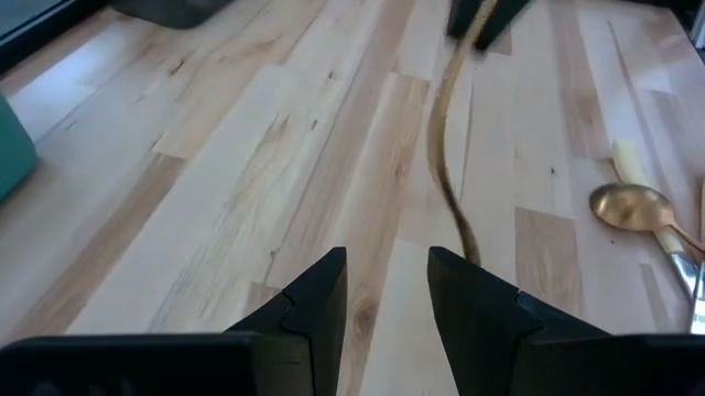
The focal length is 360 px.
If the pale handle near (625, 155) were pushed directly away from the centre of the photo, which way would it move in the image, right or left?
right

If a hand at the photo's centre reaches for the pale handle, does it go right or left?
right

